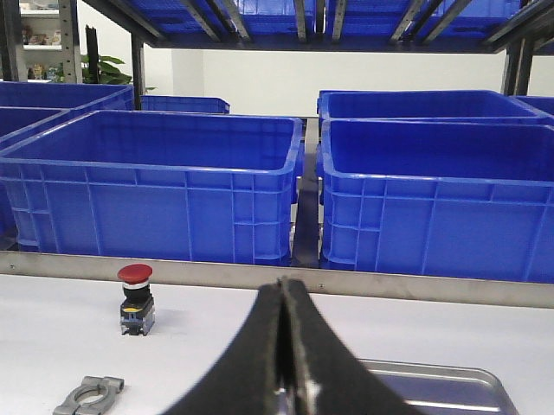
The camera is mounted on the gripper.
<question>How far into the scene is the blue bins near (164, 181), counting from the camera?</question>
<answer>About 579 millimetres</answer>
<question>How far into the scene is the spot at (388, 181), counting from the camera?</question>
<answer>About 543 millimetres</answer>
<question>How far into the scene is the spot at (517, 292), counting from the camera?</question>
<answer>About 578 millimetres</answer>
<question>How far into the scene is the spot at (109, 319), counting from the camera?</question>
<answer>About 532 millimetres</answer>
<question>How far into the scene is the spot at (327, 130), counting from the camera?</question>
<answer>About 759 millimetres</answer>
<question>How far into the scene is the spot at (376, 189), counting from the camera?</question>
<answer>About 551 millimetres</answer>
